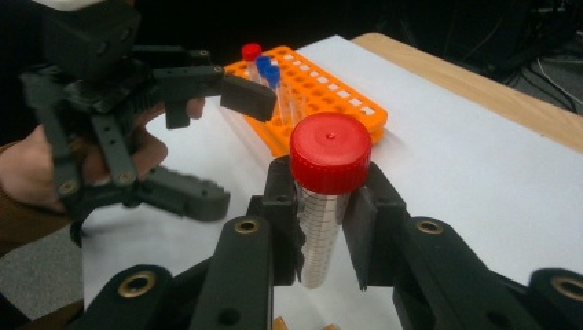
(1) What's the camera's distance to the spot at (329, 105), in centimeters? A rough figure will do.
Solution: Roughly 35 centimeters.
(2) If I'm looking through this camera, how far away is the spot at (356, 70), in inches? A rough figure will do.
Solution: About 19 inches.
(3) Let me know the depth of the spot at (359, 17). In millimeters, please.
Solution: Estimated at 1395 millimeters.
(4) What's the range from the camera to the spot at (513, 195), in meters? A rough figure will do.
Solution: Approximately 0.29 meters.
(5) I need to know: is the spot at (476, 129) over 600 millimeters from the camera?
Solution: no
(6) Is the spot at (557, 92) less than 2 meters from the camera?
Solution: yes
